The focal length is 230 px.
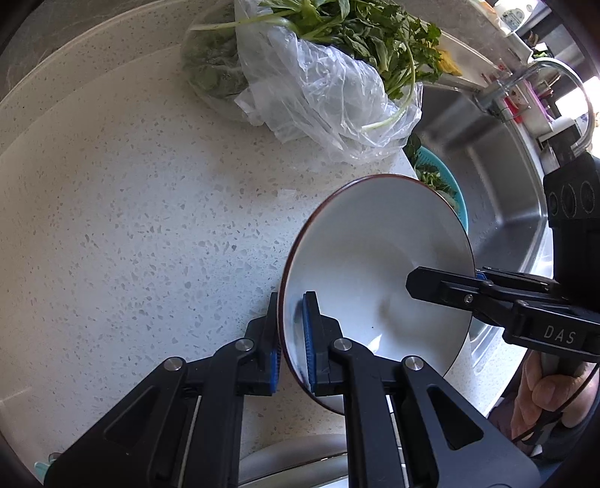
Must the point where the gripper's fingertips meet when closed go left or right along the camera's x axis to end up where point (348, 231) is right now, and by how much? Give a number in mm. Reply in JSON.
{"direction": "right", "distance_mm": 31}

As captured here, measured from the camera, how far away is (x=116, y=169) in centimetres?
14.9

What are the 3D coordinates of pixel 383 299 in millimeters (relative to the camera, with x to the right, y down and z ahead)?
(63, 41, 152)

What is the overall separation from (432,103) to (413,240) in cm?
57.2

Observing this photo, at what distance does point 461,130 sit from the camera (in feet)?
1.868

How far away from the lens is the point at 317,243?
0.393 feet

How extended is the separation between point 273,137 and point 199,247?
112mm

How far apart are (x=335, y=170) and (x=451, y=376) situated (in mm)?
262

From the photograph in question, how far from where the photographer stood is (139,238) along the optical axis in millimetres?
144

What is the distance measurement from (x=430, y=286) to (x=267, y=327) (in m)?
0.112

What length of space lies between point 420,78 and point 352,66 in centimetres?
13.2

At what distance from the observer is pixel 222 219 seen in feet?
0.537

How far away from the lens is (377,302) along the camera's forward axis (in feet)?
0.495

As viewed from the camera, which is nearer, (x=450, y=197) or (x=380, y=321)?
(x=380, y=321)

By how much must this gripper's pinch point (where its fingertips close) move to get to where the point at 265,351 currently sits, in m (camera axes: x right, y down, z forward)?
(-0.010, 0.005, -0.055)

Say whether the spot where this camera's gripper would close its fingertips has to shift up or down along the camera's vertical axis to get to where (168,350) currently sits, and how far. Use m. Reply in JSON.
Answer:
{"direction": "down", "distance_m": 0.043}

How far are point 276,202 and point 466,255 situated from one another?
0.150 meters

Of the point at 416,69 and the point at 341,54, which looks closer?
the point at 341,54

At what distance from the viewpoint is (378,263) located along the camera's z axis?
5.76 inches

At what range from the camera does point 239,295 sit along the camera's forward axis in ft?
0.511

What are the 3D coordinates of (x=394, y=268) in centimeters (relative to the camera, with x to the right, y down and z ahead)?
(6.9, 1.9, 14.9)

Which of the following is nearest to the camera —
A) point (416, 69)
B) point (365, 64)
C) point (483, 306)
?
point (483, 306)

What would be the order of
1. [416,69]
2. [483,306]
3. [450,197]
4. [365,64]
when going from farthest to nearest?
[450,197], [416,69], [365,64], [483,306]

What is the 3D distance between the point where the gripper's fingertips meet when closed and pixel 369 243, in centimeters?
5.8

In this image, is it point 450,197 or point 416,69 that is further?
point 450,197

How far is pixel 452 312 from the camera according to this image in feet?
0.443

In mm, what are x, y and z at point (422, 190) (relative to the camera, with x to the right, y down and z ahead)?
(77, -30, 121)
